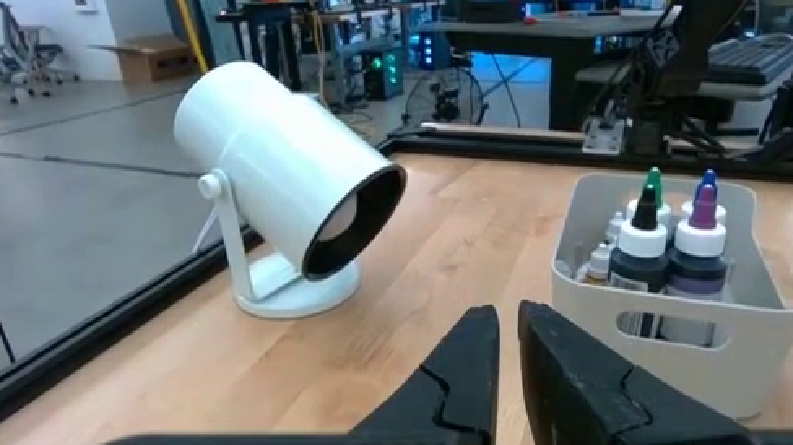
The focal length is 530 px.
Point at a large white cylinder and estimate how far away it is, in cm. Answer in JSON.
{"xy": [311, 176], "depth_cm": 36.0}
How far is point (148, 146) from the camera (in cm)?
373.1
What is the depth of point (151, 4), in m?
5.24
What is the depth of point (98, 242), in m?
2.39
